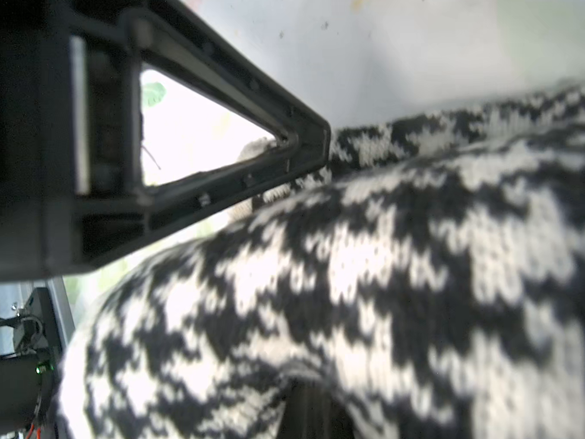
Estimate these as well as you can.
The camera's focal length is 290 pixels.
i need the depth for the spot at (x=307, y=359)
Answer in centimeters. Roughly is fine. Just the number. 8
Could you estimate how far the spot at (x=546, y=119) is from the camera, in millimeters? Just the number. 102
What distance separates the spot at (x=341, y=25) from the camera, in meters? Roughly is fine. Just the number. 0.18
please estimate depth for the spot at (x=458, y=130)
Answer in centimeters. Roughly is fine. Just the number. 12
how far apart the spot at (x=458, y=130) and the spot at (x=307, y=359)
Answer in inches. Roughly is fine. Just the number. 4
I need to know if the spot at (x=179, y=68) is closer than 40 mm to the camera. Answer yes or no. No.
